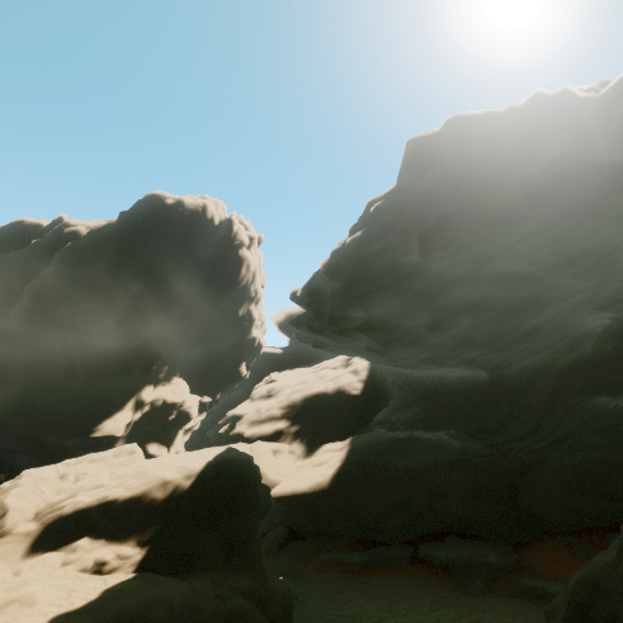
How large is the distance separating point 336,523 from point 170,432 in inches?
808

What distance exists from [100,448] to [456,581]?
88.1 feet

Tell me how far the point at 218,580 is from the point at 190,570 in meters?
0.92

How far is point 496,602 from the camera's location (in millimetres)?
16633

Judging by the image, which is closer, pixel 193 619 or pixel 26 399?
pixel 193 619

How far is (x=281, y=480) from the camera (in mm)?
28612

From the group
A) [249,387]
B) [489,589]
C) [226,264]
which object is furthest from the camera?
[249,387]

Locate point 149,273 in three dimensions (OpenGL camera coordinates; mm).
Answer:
(-14447, 3228, -38665)

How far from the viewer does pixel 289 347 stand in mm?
66154

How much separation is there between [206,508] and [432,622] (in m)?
11.2

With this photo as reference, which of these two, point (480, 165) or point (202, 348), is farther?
point (202, 348)

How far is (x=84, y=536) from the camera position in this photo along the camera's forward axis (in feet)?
38.0

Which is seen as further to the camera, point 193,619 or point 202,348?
point 202,348

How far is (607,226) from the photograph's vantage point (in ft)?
45.5

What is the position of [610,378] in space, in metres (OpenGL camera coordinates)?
(15.66, -3.51, -19.61)

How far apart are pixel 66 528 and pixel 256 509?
5.55 metres

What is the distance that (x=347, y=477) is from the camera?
1003 inches

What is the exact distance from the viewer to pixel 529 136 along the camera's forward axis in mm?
11516

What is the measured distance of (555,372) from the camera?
67.9ft

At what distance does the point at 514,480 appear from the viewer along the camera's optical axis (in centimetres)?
2064

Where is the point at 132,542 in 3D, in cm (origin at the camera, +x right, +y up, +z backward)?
(-501, -655, -1144)

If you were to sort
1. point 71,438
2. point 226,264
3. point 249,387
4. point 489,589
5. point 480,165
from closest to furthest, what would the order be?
1. point 480,165
2. point 489,589
3. point 71,438
4. point 226,264
5. point 249,387

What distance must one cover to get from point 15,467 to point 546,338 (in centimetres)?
3128
